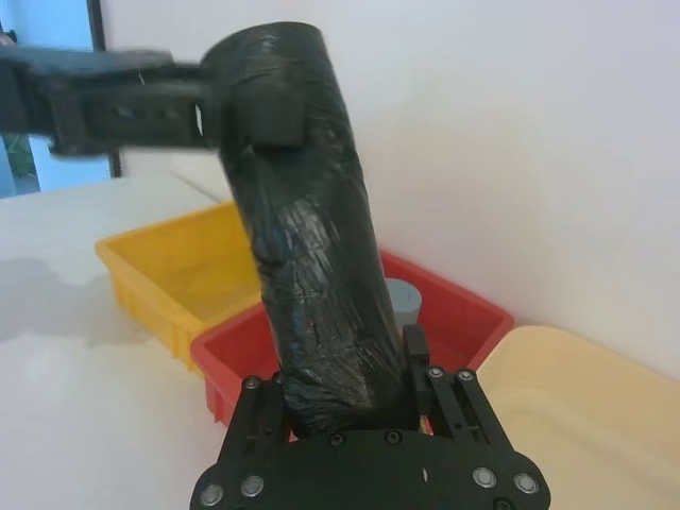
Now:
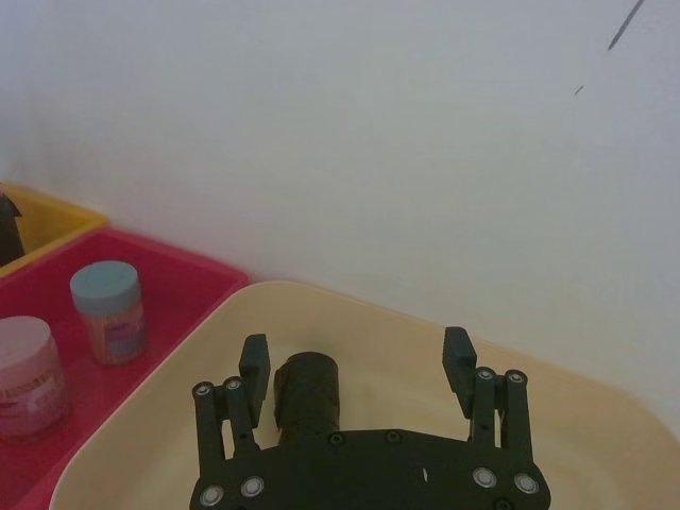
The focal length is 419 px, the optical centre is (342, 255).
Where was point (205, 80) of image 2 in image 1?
[521, 128]
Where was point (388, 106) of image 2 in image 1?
out of view
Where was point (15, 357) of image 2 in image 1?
hidden
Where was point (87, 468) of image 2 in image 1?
hidden
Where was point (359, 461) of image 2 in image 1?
on the gripper
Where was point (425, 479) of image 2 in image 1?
on the gripper
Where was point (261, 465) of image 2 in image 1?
on the gripper
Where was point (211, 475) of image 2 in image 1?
on the gripper
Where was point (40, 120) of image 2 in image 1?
hidden
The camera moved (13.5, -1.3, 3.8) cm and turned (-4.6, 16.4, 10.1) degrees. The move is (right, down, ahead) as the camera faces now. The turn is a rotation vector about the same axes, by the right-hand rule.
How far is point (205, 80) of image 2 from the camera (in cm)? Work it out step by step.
Same point in image 1: (521, 128)
Lens distortion: small
Without the rotation = (521, 128) rotated by (4.6, -16.4, -10.1) degrees = (369, 82)
Shift in x = 369 - 205 = 164 px
Pixels from centre = 369 - 342 = 27 px
Depth = (focal length * move right - pixels from centre * move ahead) / shift = (419 * 13.5 - 27 * 3.8) / 164 = (5656.5 - 102.6) / 164 = 5553.9 / 164 = 33.9 cm
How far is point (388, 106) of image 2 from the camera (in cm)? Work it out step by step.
Same point in image 1: out of view, so can't triangulate
Depth by eye ~ 29.0 cm
